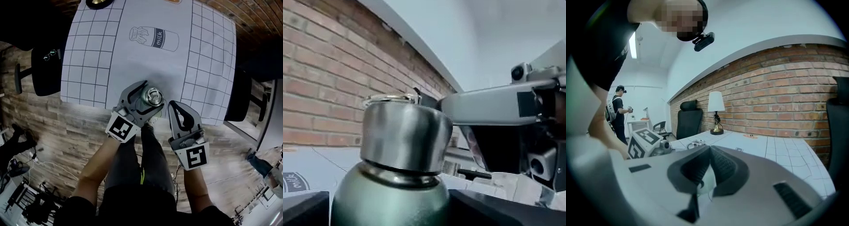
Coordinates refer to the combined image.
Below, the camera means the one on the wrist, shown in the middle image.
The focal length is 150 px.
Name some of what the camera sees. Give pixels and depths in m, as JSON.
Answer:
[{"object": "lid", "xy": [406, 132], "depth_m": 0.073}]

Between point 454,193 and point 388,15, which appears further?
point 388,15

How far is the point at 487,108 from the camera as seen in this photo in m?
0.09

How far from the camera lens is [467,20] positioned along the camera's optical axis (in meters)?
1.95

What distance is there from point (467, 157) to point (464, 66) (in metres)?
1.09

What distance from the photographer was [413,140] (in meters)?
0.07

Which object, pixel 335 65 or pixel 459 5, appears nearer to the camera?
pixel 335 65

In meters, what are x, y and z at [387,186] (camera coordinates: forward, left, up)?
(0.068, 0.018, -0.038)

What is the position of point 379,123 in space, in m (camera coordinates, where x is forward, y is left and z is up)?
(0.075, 0.024, -0.006)

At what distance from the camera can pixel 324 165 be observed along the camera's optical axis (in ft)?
0.98

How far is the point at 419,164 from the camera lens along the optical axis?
75mm

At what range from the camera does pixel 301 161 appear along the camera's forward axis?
0.897 feet

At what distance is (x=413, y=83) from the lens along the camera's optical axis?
1048 mm

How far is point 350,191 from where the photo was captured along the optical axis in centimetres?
6.7

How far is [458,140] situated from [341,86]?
62.81 inches

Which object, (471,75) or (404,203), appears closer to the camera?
(404,203)

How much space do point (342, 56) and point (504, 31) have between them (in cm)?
325.5

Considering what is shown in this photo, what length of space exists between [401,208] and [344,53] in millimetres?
662
